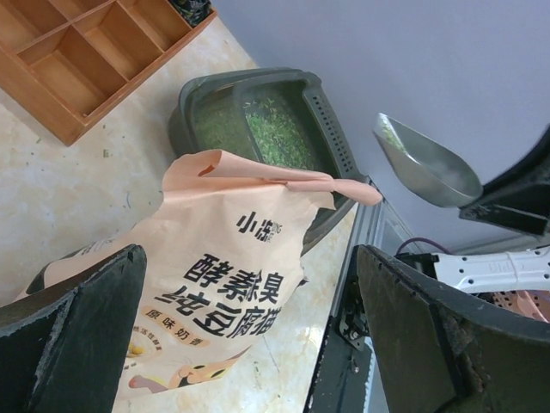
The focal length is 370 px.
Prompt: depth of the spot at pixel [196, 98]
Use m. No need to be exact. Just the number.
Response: 0.45

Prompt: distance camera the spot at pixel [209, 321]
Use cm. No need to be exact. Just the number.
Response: 24

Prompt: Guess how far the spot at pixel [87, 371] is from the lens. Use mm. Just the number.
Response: 95

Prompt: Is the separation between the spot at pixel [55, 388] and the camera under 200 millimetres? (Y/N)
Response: Y

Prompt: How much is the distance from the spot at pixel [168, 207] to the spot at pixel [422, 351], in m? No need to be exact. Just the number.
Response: 0.12

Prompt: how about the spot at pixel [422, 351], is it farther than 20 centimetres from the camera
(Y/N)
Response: N

